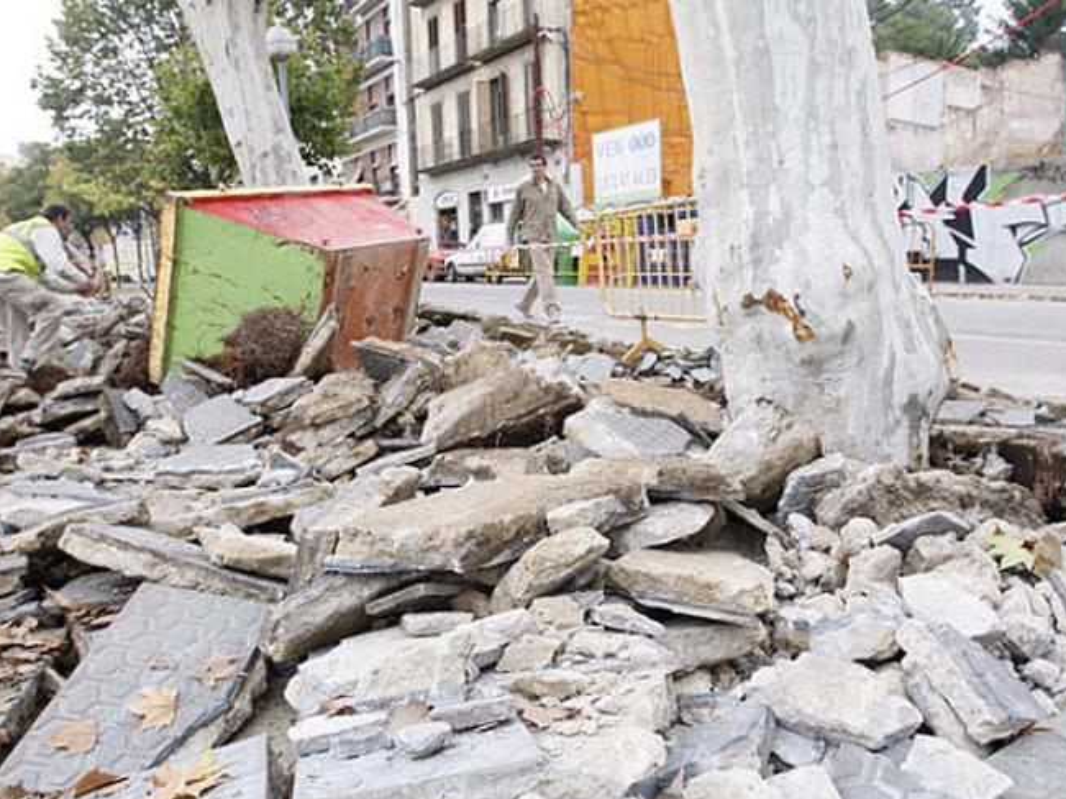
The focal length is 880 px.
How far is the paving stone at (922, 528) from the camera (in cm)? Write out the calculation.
Edge pixels: (873, 544), (963, 518)
Physical span: about 27.3 cm
Span in the image = sqrt((963 - 873)^2 + (544 - 518)^2) = 94 px
Distance from the camera = focal length * physical span / span in the image = 880 * 27.3 / 94 = 255.6 cm
